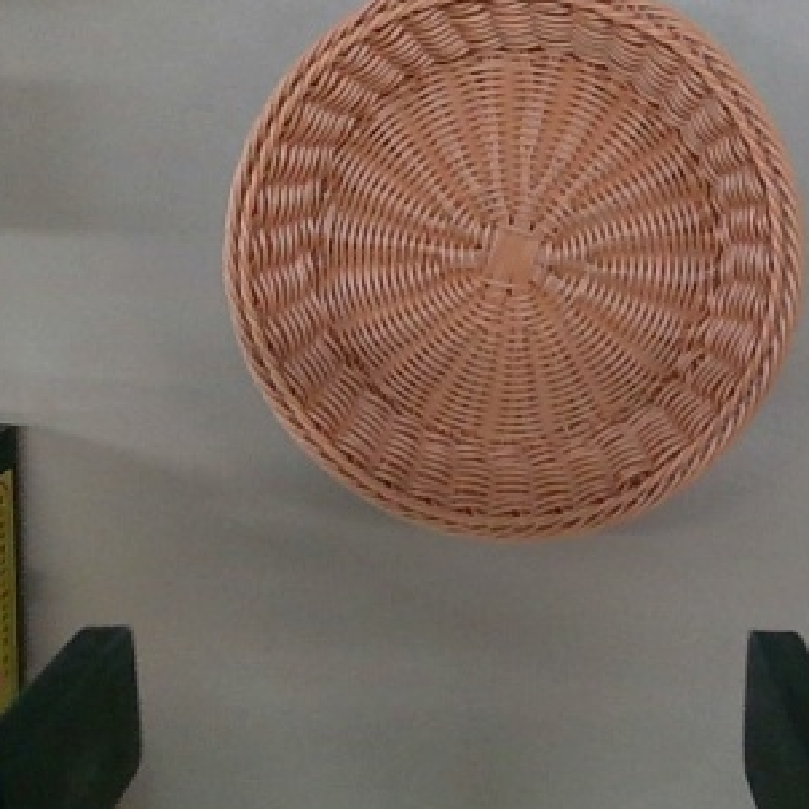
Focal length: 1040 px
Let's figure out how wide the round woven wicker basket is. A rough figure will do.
291 mm

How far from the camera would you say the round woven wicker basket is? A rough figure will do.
569 mm

